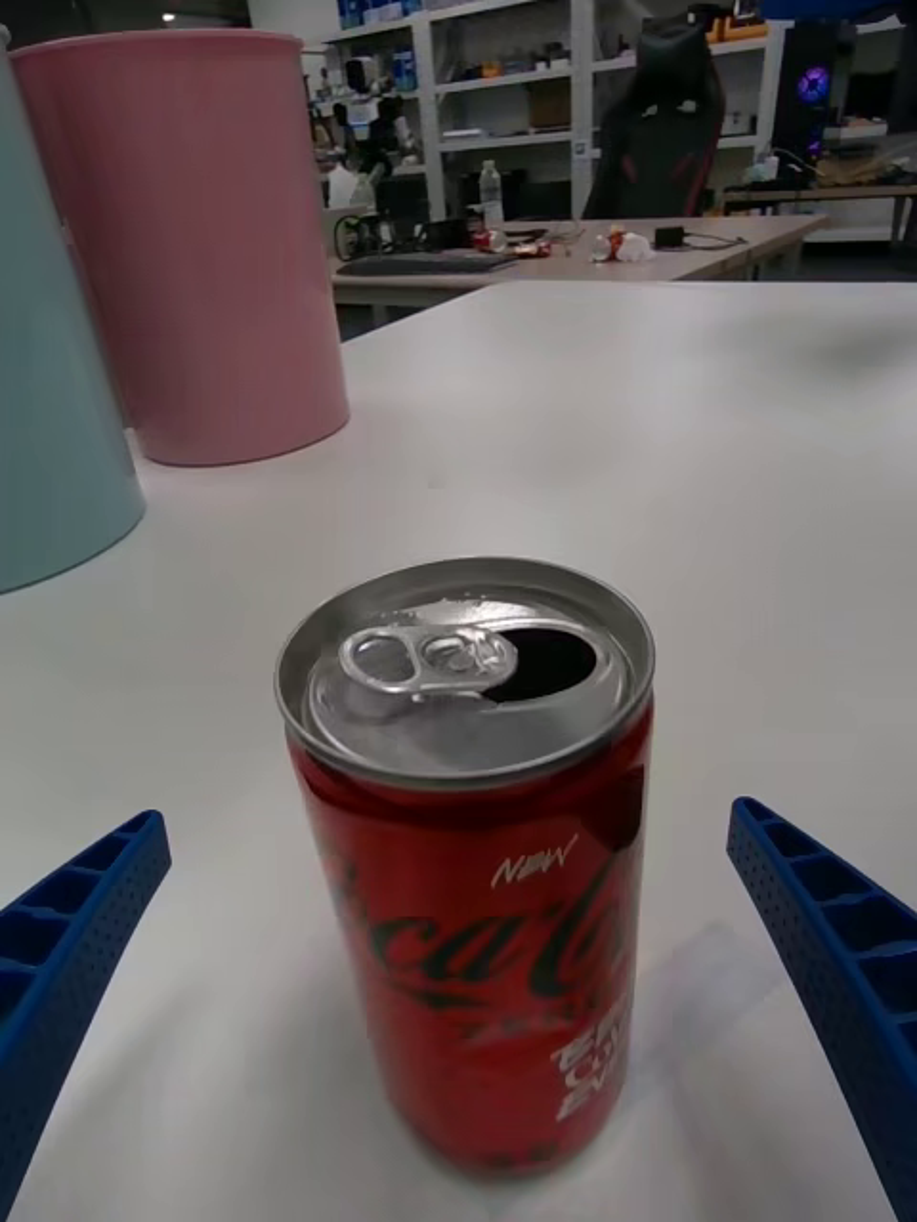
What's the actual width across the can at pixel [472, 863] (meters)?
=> 0.047 meters
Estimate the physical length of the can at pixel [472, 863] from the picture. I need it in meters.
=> 0.109 meters
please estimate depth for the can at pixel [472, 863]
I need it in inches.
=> 3.6 inches
